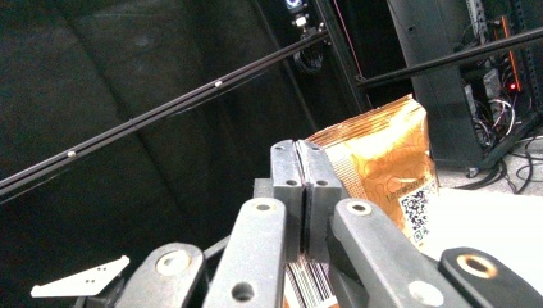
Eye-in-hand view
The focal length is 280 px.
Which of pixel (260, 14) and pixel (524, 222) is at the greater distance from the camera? pixel (260, 14)
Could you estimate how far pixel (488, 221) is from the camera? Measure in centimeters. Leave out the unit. 41.8
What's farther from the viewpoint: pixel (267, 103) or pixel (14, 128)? pixel (267, 103)
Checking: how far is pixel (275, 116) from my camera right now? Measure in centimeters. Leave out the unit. 135.6
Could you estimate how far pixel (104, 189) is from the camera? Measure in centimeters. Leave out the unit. 101.8
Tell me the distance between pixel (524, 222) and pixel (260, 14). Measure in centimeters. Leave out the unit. 124.6
